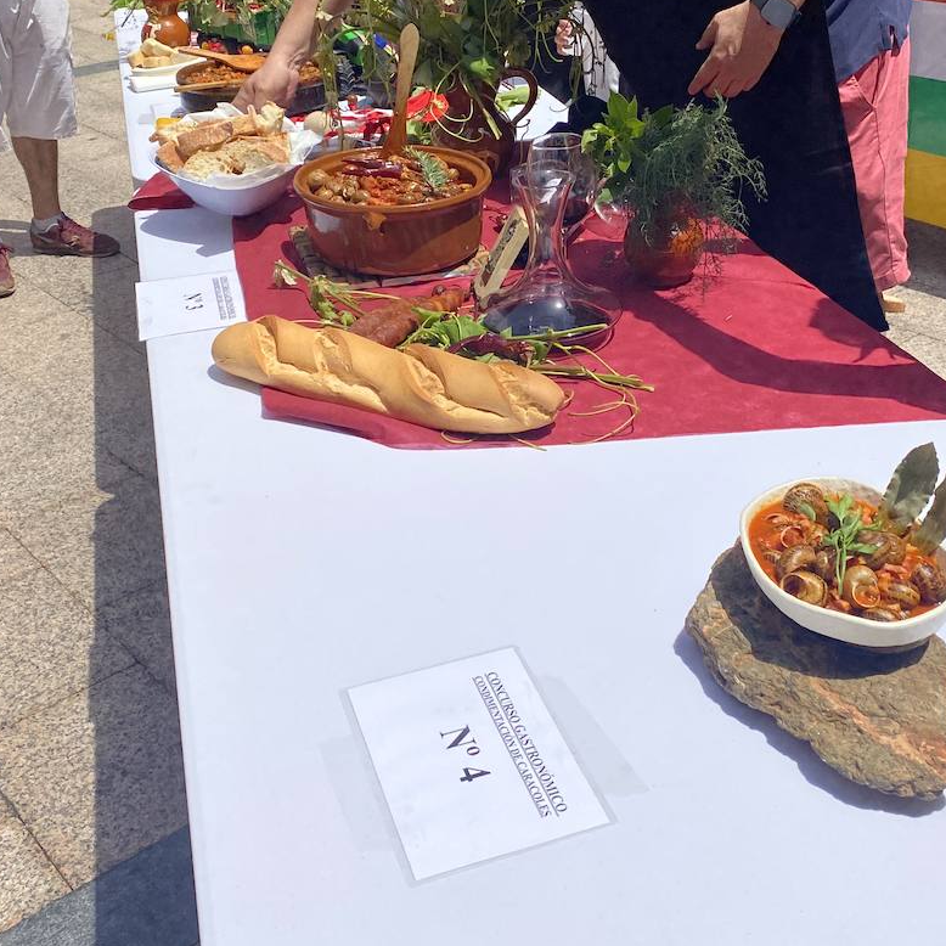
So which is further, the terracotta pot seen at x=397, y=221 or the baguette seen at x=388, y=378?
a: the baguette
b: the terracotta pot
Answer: b
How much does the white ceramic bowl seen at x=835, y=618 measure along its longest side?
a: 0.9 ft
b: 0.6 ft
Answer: b
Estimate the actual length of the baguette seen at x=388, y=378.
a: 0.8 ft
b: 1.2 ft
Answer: b
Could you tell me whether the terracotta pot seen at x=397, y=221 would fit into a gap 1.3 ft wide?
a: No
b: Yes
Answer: b
